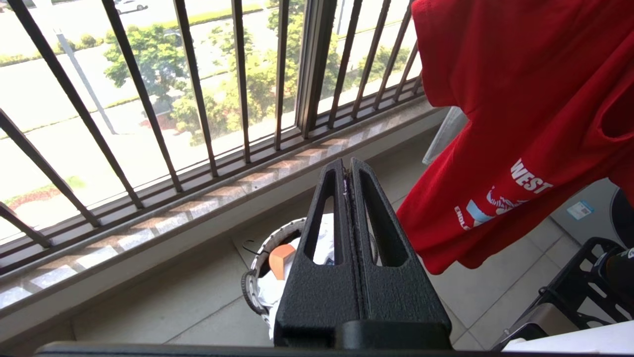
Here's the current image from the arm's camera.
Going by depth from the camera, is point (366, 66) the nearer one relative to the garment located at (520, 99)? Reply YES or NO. NO
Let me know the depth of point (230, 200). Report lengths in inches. The camera is 45.6 inches from point (230, 200).
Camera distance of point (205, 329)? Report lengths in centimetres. That's 114.3 centimetres.
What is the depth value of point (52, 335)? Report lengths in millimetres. Its depth is about 1069 millimetres.
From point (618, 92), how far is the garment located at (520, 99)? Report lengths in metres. It comes to 0.070 metres.
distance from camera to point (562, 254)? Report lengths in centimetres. It's roughly 149.3 centimetres from the lens.
